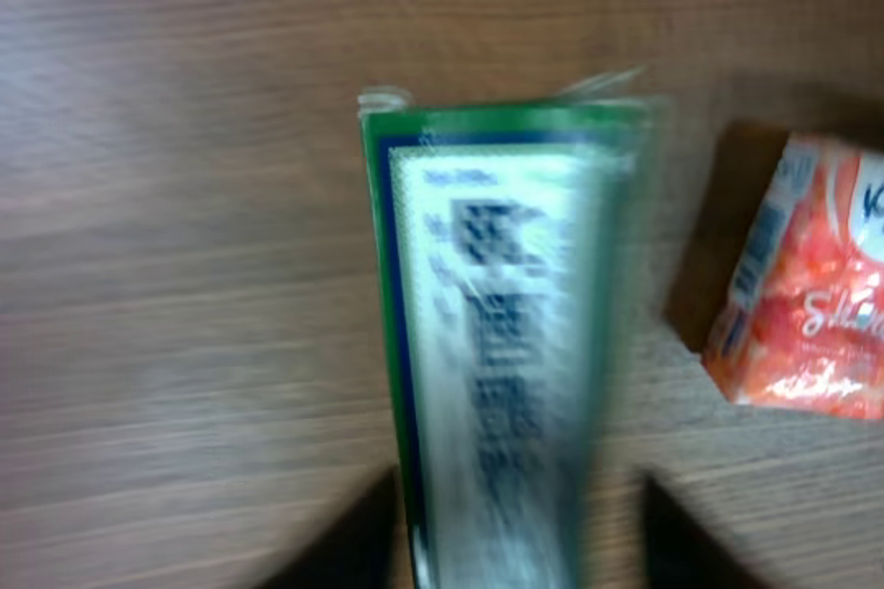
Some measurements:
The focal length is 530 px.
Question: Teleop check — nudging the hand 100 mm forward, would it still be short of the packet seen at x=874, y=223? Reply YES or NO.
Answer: NO

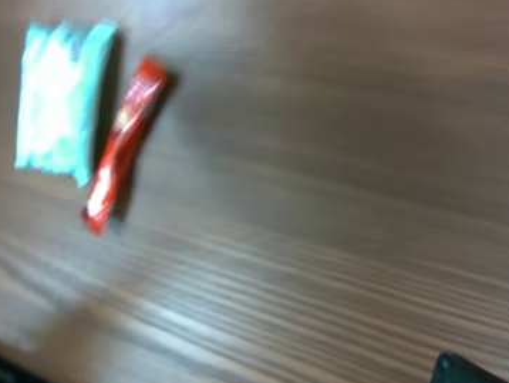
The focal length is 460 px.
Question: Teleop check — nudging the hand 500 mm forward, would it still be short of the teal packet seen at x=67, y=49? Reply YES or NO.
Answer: NO

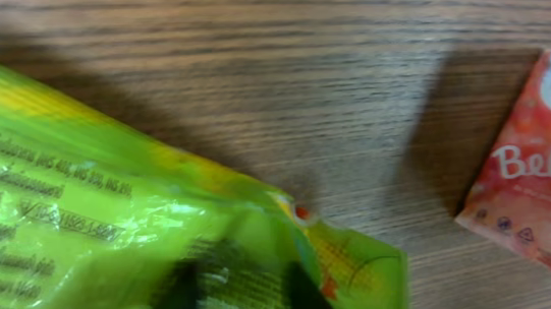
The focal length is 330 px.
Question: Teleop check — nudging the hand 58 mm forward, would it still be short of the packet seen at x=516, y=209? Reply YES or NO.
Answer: NO

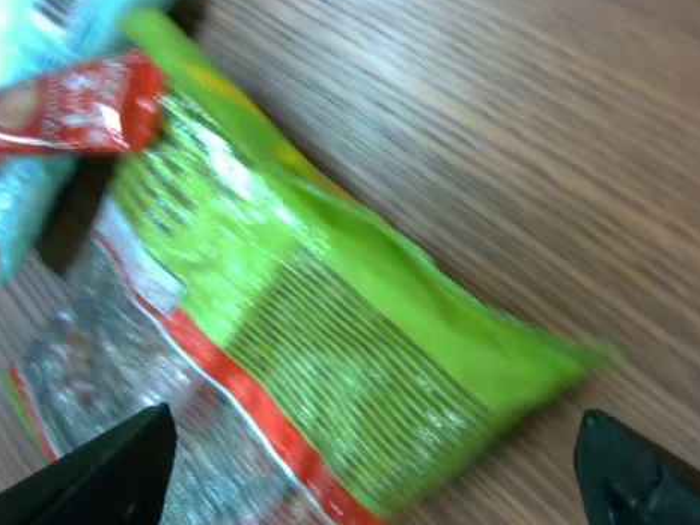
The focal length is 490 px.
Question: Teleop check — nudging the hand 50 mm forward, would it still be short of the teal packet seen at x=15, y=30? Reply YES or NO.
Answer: YES

